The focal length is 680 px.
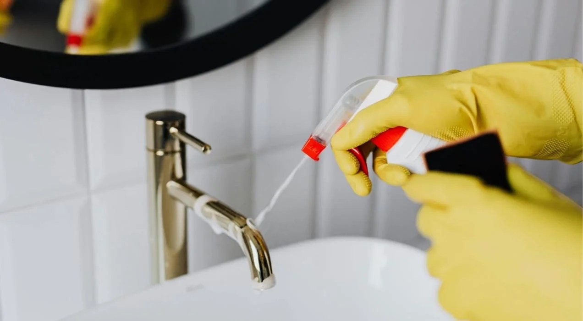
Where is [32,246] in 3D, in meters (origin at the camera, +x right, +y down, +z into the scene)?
(-0.24, 0.08, 0.64)

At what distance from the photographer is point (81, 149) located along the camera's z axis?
646mm

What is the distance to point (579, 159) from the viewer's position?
62 centimetres

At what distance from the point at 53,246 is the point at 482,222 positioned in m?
0.42

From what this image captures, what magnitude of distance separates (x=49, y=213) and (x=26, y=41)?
165mm

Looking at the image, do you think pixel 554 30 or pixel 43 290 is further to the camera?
pixel 554 30

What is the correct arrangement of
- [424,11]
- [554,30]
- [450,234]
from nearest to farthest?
[450,234]
[424,11]
[554,30]

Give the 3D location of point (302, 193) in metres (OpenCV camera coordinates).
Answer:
(0.01, 0.04, 0.84)

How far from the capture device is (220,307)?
25.1 inches

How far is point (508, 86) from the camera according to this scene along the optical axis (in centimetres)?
57

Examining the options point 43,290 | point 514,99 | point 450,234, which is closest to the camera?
point 450,234

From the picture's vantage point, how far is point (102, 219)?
2.24 feet

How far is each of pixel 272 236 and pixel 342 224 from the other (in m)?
0.11

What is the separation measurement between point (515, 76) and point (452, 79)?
56 millimetres

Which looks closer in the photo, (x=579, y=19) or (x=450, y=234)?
(x=450, y=234)

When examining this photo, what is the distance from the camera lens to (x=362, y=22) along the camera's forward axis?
823 mm

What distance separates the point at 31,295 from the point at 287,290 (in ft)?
0.80

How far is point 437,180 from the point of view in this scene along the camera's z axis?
1.36ft

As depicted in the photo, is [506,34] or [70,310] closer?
[70,310]

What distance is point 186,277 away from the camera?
2.04ft

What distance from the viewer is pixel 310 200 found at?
2.79 feet

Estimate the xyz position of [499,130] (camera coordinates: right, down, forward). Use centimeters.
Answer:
(17, -2, 56)

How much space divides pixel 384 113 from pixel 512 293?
164mm
